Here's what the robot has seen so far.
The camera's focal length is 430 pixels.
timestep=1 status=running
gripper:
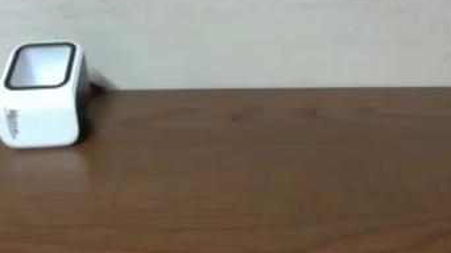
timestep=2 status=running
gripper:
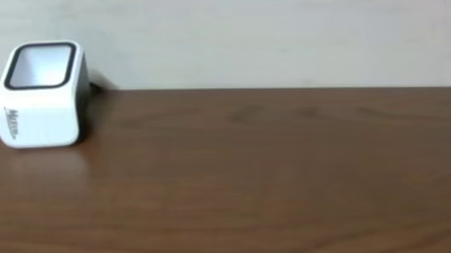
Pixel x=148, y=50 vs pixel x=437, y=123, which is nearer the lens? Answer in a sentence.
That would be pixel x=437, y=123.
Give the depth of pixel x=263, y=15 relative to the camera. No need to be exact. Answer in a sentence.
The camera is 0.57 m from pixel x=263, y=15.
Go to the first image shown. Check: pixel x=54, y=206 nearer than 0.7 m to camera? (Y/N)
Y.
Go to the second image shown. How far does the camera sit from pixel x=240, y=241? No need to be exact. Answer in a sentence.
The camera is 0.34 m from pixel x=240, y=241.
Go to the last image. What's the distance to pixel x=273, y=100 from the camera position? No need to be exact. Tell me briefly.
Somewhere near 0.58 m.
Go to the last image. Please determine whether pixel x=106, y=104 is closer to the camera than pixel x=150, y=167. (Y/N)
N.
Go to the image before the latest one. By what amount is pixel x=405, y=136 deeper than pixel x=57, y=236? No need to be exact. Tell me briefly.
Roughly 0.14 m farther from the camera.
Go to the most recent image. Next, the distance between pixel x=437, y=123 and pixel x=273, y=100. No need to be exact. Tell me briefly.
Estimated: 0.20 m.
